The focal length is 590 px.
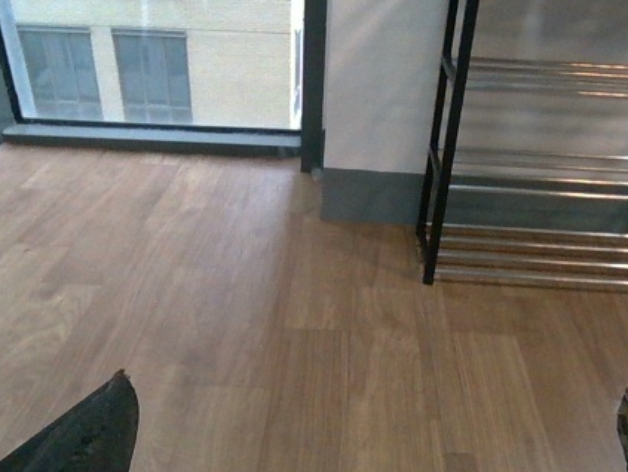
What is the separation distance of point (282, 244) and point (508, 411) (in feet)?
1.809

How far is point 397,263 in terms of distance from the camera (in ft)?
3.607

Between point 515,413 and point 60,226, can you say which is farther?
point 60,226

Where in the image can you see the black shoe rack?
(446, 100)

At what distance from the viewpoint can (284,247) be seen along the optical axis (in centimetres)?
114.9

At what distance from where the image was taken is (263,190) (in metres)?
1.386

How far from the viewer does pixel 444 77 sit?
1.144m

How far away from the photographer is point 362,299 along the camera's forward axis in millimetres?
992

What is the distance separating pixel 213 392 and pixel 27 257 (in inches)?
21.22

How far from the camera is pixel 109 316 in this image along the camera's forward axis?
3.093 feet

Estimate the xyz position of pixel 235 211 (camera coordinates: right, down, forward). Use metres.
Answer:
(-0.169, -0.051, 1.287)

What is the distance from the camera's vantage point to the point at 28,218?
1.249 meters

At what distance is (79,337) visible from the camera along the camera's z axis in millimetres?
895

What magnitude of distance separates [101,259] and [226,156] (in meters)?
0.565

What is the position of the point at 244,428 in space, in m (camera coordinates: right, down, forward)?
(-0.088, 0.244, 0.738)

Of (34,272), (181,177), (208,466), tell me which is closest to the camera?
(208,466)

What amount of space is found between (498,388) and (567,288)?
31.7cm

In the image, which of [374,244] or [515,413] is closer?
[515,413]
